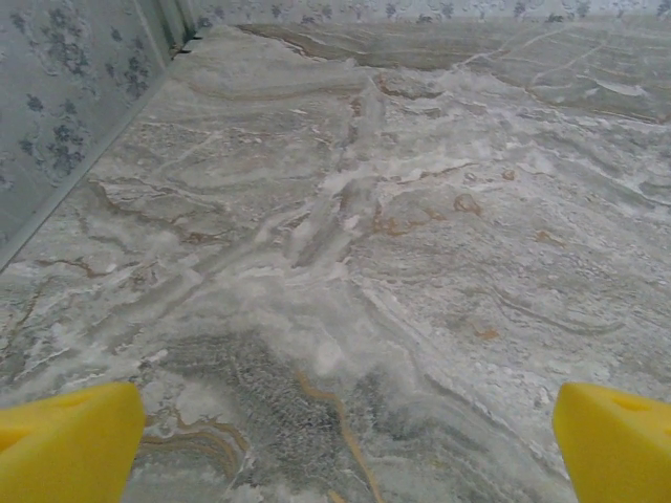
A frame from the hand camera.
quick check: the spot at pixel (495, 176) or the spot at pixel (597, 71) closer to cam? the spot at pixel (495, 176)
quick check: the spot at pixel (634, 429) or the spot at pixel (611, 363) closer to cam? the spot at pixel (634, 429)
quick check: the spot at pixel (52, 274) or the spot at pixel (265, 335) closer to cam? the spot at pixel (265, 335)
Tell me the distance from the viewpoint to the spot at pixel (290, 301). 18.5 cm
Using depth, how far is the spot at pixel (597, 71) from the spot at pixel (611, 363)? 22.5 cm
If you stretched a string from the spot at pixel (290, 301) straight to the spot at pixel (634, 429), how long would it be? 13.6 cm
